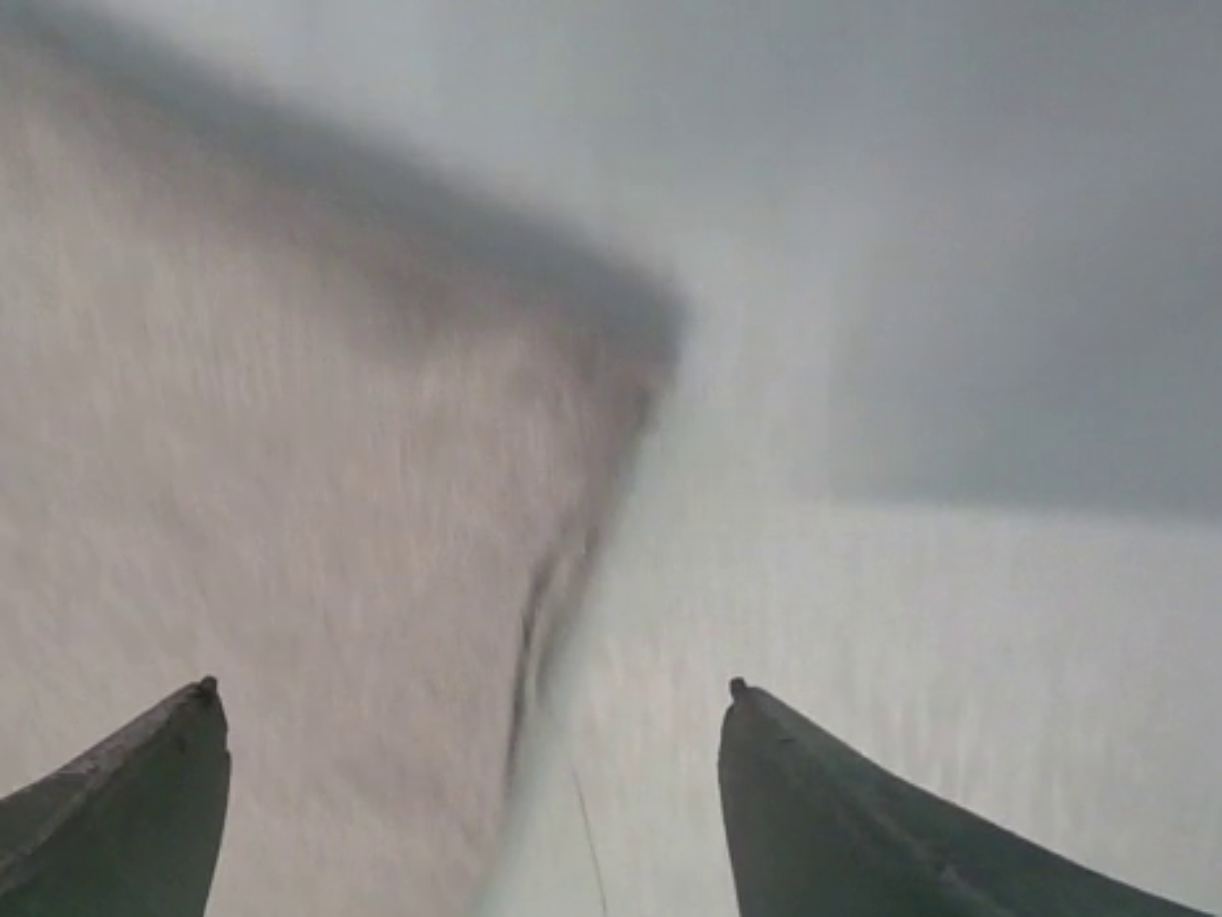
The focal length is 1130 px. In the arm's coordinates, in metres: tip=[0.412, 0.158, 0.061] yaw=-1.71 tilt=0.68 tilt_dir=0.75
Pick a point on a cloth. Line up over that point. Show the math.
Cloth: pixel (152, 429)
Where the gripper would land: (632, 558)
Gap right in the image ≈ -0.108 m
Gap up in the image ≈ 0.002 m
Image right, in the arm's axes = (cos(yaw), sin(yaw)) = (cos(-1.71), sin(-1.71)) = (-0.139, -0.990)
Image up, in the arm's axes = (-sin(yaw), cos(yaw)) = (0.990, -0.139)
Move = gap right × image right + gap up × image up = -0.108 × (-0.139, -0.990) + 0.002 × (0.990, -0.139) = (0.017, 0.107) m
Target = tip + move = (0.412, 0.158) + (0.017, 0.107) = (0.429, 0.265) m
Distance to move = √(0.017² + 0.107²) = 0.108 m
Lined up to begin with (within 0.02 m)? 0.108 ≥ 0.02, so no
